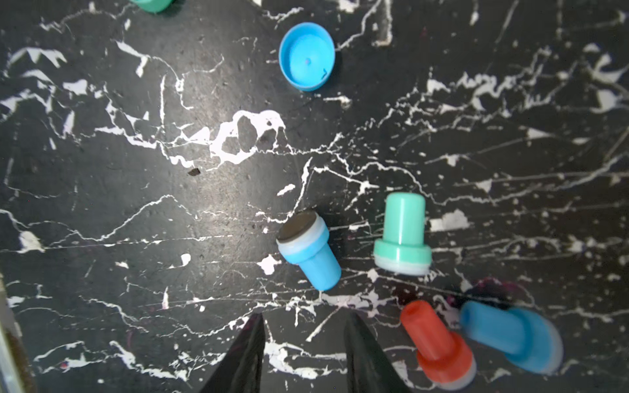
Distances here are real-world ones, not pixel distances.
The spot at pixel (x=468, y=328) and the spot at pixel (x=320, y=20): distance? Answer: 165 mm
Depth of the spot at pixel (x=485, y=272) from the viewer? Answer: 122 mm
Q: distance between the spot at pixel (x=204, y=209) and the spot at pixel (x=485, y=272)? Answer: 163 mm
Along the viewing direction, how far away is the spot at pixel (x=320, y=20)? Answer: 109 mm
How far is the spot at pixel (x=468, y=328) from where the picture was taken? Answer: 115 mm
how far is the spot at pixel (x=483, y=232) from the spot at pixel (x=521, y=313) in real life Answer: 41 mm
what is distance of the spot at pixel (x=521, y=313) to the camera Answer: 113 mm
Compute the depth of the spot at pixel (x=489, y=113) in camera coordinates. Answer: 110 mm
